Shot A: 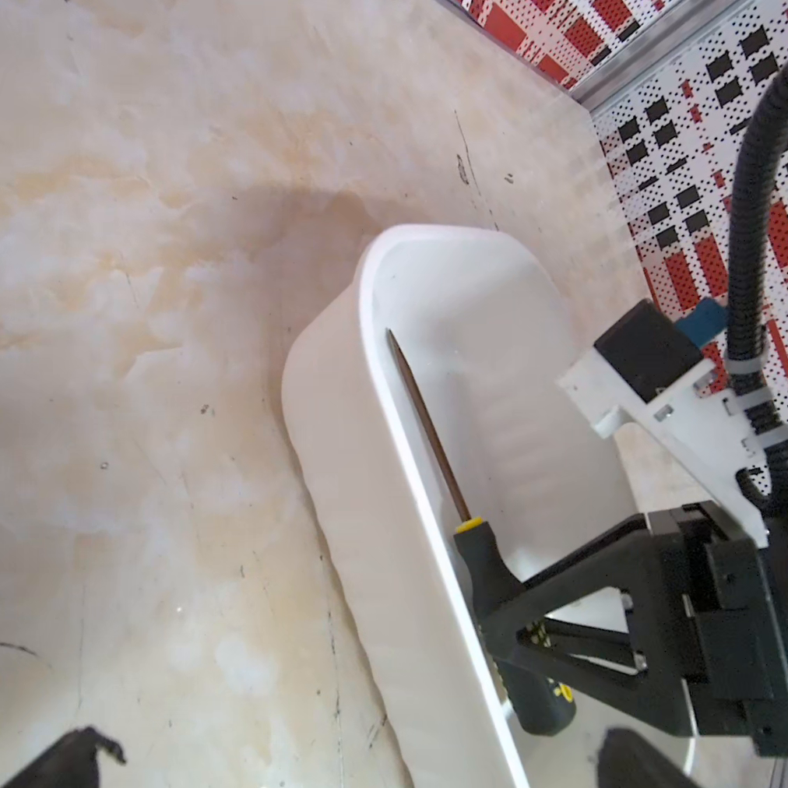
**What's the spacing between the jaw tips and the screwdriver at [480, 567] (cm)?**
The distance separating the screwdriver at [480, 567] from the fingertips is 15.5 cm.

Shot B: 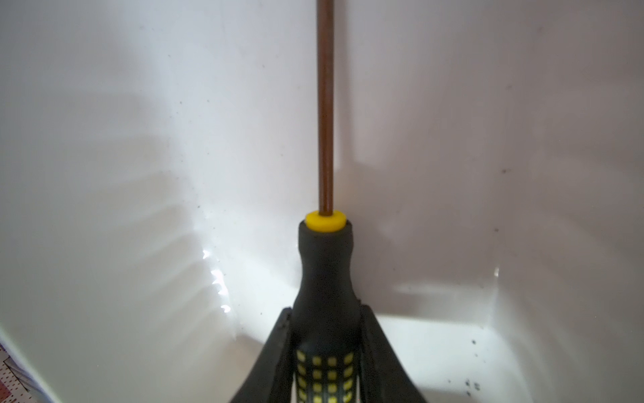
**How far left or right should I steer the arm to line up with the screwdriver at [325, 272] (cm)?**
Centering the tool tip on the screwdriver at [325, 272] calls for a sideways translation of 0.1 cm to the right.

